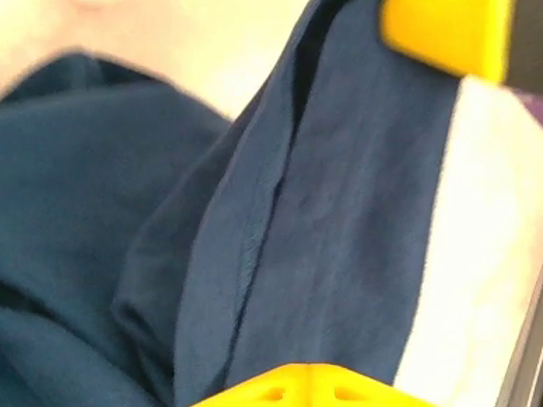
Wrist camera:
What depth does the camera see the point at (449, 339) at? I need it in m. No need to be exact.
Along the camera's viewing axis, the point at (449, 339) is 0.38 m out.

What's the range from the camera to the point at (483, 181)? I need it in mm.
Relative to the camera, the point at (483, 181) sits at a depth of 481 mm.

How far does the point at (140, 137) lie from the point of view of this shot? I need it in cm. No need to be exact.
The point at (140, 137) lies at roughly 24 cm from the camera.

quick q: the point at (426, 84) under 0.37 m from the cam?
yes

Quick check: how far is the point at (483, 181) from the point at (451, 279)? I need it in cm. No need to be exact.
The point at (483, 181) and the point at (451, 279) are 12 cm apart.

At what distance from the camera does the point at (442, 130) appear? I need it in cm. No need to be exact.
The point at (442, 130) appears at a camera distance of 17 cm.

